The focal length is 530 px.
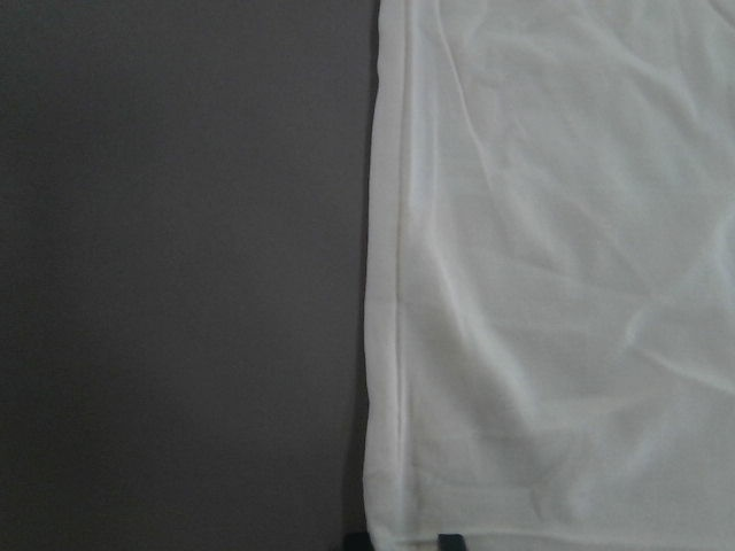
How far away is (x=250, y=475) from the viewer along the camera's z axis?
6.00 inches

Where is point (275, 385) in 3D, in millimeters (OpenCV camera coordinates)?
(-27, 31, 156)

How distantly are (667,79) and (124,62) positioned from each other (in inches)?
7.05

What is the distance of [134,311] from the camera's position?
15.4 centimetres

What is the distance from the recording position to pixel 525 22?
7.09 inches

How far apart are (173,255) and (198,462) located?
0.060m

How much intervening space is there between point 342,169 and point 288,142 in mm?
19

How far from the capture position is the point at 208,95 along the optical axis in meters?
0.165

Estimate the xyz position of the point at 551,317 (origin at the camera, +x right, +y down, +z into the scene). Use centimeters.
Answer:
(5.8, 1.2, 16.8)

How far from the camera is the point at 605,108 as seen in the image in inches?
7.08

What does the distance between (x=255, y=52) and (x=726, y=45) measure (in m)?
0.164

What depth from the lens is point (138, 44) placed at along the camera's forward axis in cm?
16.4

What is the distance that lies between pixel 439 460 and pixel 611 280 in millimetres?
80

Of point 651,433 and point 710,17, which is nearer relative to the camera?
point 651,433

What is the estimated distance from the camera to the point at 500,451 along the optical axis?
159 millimetres

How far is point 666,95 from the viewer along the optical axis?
18.3 cm

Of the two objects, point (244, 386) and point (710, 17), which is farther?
point (710, 17)

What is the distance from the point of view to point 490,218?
0.557ft

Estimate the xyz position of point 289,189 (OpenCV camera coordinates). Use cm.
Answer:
(-2.4, -2.7, 16.4)

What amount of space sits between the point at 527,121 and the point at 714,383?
10.5 cm
